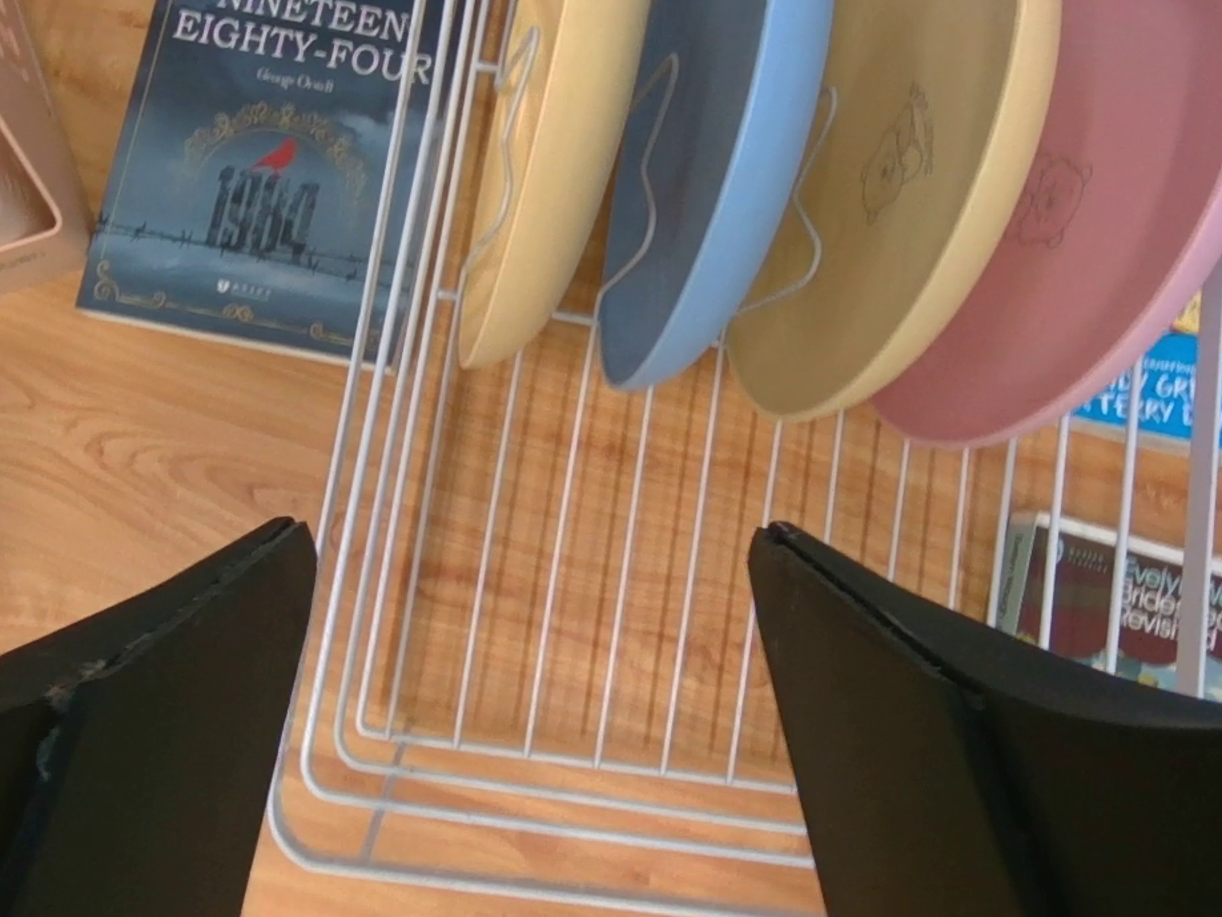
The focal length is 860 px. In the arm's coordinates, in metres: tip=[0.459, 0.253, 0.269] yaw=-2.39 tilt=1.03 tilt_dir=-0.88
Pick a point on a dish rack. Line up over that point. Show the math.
Dish rack: at (535, 732)
Going straight down, the gripper lands at: (485, 549)
Error right in the picture ≈ 0.022 m
Error up in the picture ≈ -0.083 m
Picture right, in the arm's axes = (cos(yaw), sin(yaw)) = (cos(-2.39), sin(-2.39)) = (-0.731, -0.683)
Picture up, in the arm's axes = (-sin(yaw), cos(yaw)) = (0.683, -0.731)
Move = error right × picture right + error up × picture up = 0.022 × (-0.731, -0.683) + (-0.083) × (0.683, -0.731) = (-0.073, 0.046) m
New position = tip + move = (0.459, 0.253) + (-0.073, 0.046) = (0.386, 0.299) m
Length of the move = √((-0.073)² + 0.046²) = 0.086 m
Lined up to begin with (within 0.02 m)? 0.086 ≥ 0.02, so no
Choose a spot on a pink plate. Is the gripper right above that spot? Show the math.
Pink plate: at (1162, 107)
Going straight down, the gripper lands at: (485, 549)
Error right in the picture ≈ 0.199 m
Error up in the picture ≈ 0.128 m
Picture right, in the arm's axes = (cos(yaw), sin(yaw)) = (cos(-2.39), sin(-2.39)) = (-0.731, -0.683)
Picture up, in the arm's axes = (-sin(yaw), cos(yaw)) = (0.683, -0.731)
Move = error right × picture right + error up × picture up = 0.199 × (-0.731, -0.683) + 0.128 × (0.683, -0.731) = (-0.058, -0.229) m
New position = tip + move = (0.459, 0.253) + (-0.058, -0.229) = (0.401, 0.024) m
Length of the move = √((-0.058)² + (-0.229)²) = 0.236 m
Lined up (within 0.02 m)? 0.236 ≥ 0.02, so no
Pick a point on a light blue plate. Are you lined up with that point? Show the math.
Light blue plate: at (736, 33)
Going straight down, the gripper lands at: (485, 549)
Error right in the picture ≈ 0.060 m
Error up in the picture ≈ 0.129 m
Picture right, in the arm's axes = (cos(yaw), sin(yaw)) = (cos(-2.39), sin(-2.39)) = (-0.731, -0.683)
Picture up, in the arm's axes = (-sin(yaw), cos(yaw)) = (0.683, -0.731)
Move = error right × picture right + error up × picture up = 0.060 × (-0.731, -0.683) + 0.129 × (0.683, -0.731) = (0.044, -0.135) m
New position = tip + move = (0.459, 0.253) + (0.044, -0.135) = (0.503, 0.118) m
Length of the move = √(0.044² + (-0.135)²) = 0.142 m
Lined up (within 0.02 m)? 0.142 ≥ 0.02, so no
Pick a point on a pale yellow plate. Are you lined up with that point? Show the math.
Pale yellow plate: at (944, 107)
Going straight down, the gripper lands at: (485, 549)
Error right in the picture ≈ 0.126 m
Error up in the picture ≈ 0.122 m
Picture right, in the arm's axes = (cos(yaw), sin(yaw)) = (cos(-2.39), sin(-2.39)) = (-0.731, -0.683)
Picture up, in the arm's axes = (-sin(yaw), cos(yaw)) = (0.683, -0.731)
Move = error right × picture right + error up × picture up = 0.126 × (-0.731, -0.683) + 0.122 × (0.683, -0.731) = (-0.009, -0.175) m
New position = tip + move = (0.459, 0.253) + (-0.009, -0.175) = (0.450, 0.078) m
Length of the move = √((-0.009)² + (-0.175)²) = 0.175 m
Lined up (within 0.02 m)? 0.175 ≥ 0.02, so no
